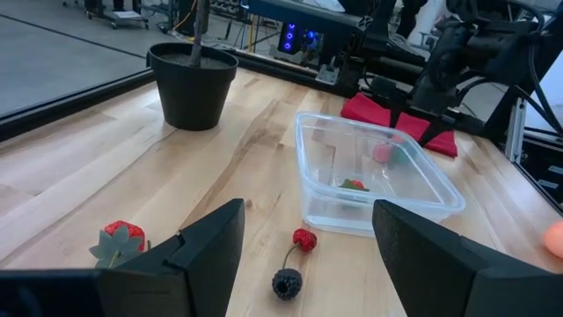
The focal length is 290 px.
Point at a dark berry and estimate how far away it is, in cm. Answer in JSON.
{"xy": [286, 281], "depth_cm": 22.7}
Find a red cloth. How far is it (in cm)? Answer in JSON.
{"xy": [362, 110], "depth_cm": 62.7}
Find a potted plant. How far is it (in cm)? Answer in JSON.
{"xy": [194, 69], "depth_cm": 35.3}
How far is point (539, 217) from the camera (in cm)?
42.8
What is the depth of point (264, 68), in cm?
72.1
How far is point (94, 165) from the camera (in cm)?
31.1
